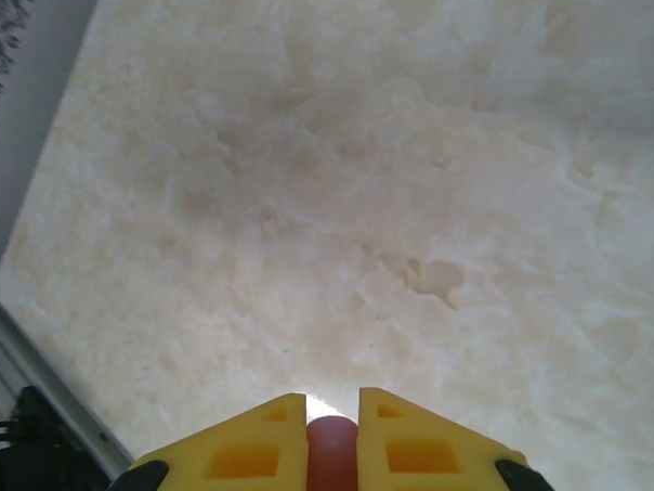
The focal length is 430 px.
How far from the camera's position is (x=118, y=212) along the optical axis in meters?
0.450

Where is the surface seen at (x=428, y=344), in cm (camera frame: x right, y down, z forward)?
(6.7, 6.5, 27.8)

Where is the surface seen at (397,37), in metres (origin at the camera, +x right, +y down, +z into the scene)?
(0.053, -0.154, 0.317)

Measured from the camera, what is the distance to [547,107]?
261 millimetres

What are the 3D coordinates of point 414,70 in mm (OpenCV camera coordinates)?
(63, -125, 307)

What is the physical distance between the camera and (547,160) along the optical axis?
258 mm

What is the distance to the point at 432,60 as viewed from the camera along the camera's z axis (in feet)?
0.988

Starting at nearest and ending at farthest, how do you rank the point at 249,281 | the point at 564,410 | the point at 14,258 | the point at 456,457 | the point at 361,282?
the point at 456,457 → the point at 564,410 → the point at 361,282 → the point at 249,281 → the point at 14,258

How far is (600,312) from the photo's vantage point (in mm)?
235

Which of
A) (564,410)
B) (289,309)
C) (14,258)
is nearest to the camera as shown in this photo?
(564,410)

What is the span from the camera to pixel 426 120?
29.8cm

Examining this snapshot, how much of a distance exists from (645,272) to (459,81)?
163 mm

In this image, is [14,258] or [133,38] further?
[14,258]

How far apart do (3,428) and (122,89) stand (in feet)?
1.270

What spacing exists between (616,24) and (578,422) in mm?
231

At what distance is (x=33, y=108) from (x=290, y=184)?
1.473 feet

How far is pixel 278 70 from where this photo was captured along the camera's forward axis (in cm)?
36.8

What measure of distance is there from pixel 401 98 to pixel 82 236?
37.9cm

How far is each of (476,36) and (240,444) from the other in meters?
0.303

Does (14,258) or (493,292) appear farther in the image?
(14,258)

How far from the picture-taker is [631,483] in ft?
0.716

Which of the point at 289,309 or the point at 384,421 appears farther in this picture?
the point at 289,309

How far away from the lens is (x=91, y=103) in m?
0.500
